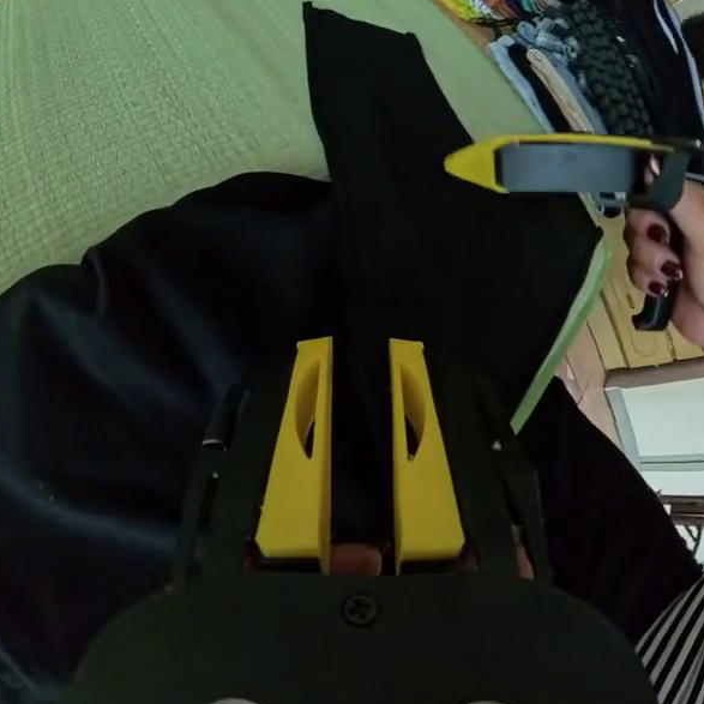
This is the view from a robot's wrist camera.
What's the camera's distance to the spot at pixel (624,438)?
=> 161.2 cm
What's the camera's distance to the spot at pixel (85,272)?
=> 12.2 cm
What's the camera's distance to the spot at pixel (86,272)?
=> 12.3 cm
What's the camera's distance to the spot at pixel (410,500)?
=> 7.0 cm
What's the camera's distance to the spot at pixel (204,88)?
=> 17.6 cm
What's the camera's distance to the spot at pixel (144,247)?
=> 13.2 cm
